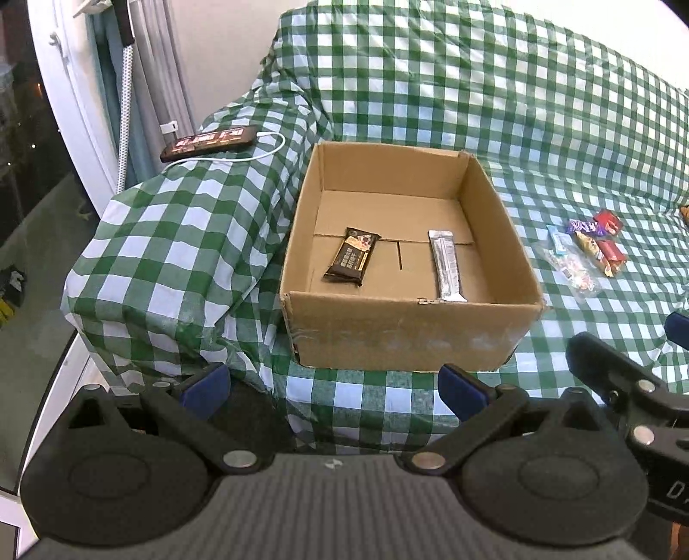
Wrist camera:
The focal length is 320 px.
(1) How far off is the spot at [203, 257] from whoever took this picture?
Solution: Close to 12.8 in.
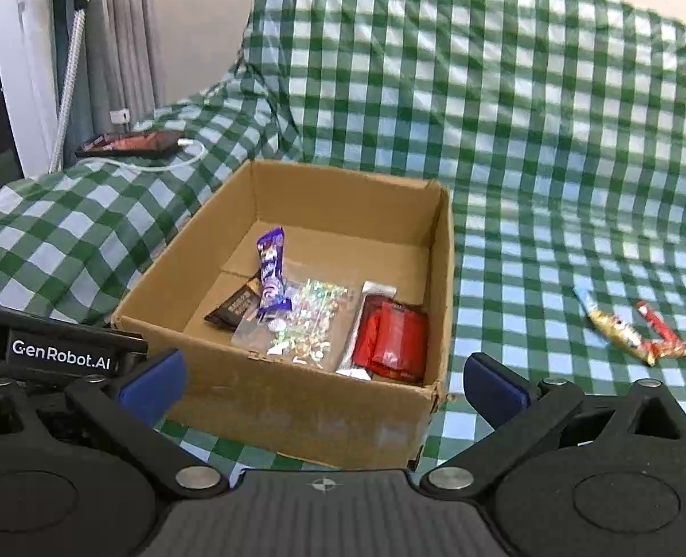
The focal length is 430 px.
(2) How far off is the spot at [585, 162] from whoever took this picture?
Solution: Close to 26.4 in.
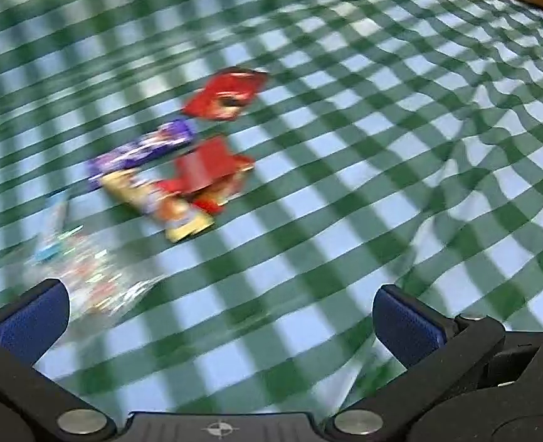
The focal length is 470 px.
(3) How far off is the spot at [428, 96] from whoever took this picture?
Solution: Close to 18.9 in.
